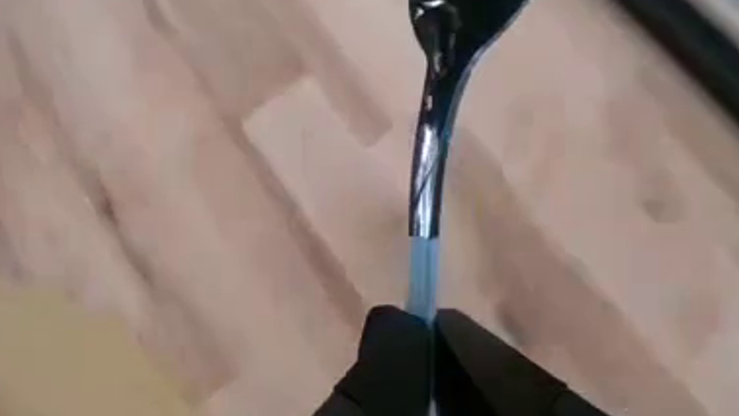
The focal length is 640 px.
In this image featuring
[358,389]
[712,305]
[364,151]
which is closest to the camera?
[358,389]

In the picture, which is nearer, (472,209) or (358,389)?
(358,389)

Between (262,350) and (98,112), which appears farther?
(98,112)

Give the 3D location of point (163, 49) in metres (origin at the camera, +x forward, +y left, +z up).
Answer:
(0.347, 0.112, 0.086)

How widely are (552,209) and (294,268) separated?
0.403ft

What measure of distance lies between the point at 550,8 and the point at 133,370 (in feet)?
0.883

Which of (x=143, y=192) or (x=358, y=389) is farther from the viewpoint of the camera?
(x=143, y=192)

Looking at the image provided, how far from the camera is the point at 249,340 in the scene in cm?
29.2

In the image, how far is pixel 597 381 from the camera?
264mm

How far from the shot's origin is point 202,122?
33.0cm

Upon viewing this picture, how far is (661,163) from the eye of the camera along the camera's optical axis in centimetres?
28.7

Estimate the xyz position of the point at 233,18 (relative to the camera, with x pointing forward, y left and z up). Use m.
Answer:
(0.346, 0.074, 0.103)

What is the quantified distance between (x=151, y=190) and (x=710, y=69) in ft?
0.901

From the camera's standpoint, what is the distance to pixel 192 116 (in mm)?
332

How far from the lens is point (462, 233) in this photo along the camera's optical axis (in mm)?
292

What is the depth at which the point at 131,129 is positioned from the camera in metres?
0.335

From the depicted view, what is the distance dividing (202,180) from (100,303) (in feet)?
0.256

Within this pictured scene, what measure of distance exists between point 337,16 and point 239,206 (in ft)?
0.371

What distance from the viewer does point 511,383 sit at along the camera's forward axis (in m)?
0.074

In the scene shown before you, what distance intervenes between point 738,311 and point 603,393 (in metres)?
0.067

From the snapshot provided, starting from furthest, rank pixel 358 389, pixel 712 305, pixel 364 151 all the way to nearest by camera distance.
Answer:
pixel 364 151 → pixel 712 305 → pixel 358 389

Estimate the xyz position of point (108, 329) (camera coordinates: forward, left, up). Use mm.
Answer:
(303, 126, -59)

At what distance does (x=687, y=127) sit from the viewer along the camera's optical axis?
290 mm
